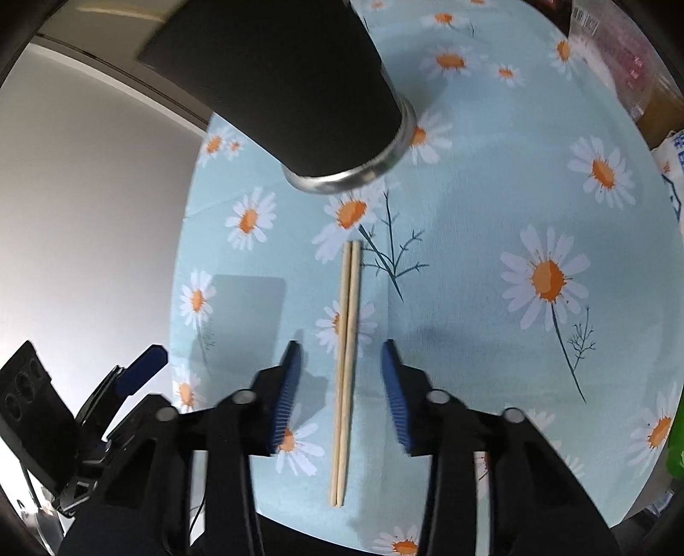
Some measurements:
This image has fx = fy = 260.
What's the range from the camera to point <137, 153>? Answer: roughly 37.2 inches
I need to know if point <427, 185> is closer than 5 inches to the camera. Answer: no
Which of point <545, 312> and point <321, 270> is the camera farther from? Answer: point <321, 270>
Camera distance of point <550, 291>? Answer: roughly 4.4 inches
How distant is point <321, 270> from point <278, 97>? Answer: roughly 4.5 inches
